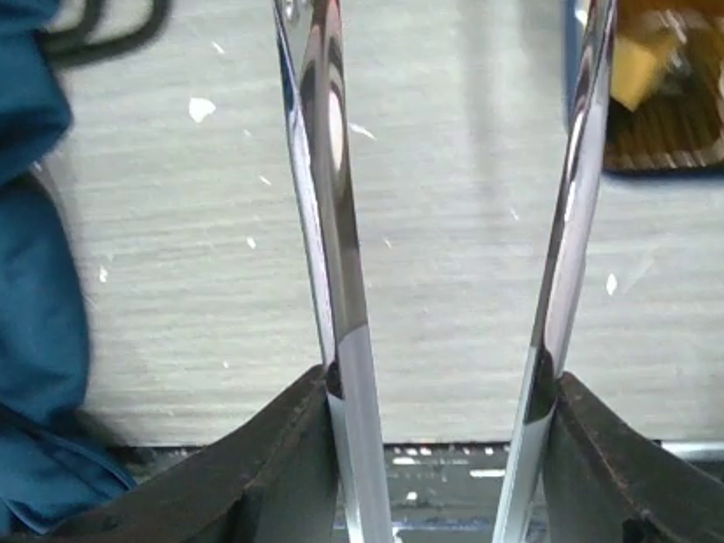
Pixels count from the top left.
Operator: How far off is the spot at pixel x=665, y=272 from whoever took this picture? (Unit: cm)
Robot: 31.2 cm
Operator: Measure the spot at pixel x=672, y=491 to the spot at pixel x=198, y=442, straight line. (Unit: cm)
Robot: 37.7 cm
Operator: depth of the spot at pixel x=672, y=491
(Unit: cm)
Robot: 8.1 cm
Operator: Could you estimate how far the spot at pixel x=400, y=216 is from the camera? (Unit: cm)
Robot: 32.2 cm
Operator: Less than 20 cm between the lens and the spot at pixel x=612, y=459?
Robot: Yes
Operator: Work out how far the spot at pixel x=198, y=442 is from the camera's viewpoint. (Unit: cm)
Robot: 43.0 cm
